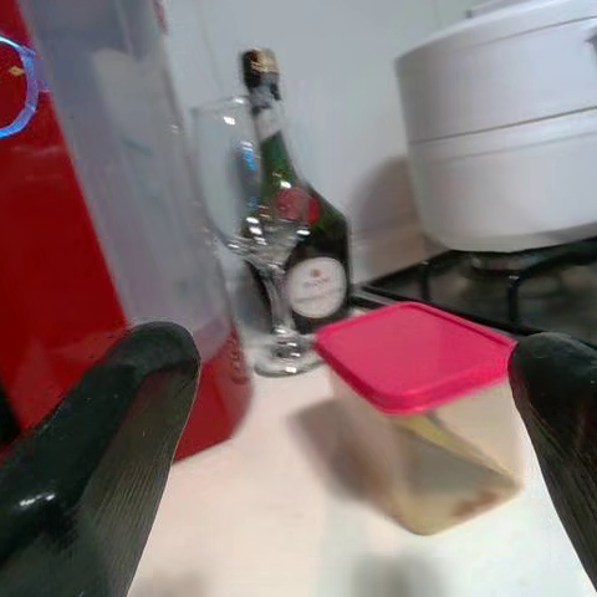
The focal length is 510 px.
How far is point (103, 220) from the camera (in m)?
0.25
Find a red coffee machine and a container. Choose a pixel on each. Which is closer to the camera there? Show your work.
Red coffee machine: pixel (61, 233), depth ≈ 24.3 cm
Container: pixel (418, 372), depth ≈ 19.2 cm
Depths: 19.2 < 24.3
Closer to the camera: container
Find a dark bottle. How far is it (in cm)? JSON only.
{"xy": [319, 261], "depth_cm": 42.4}
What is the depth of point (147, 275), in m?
0.27
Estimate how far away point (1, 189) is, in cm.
23.0
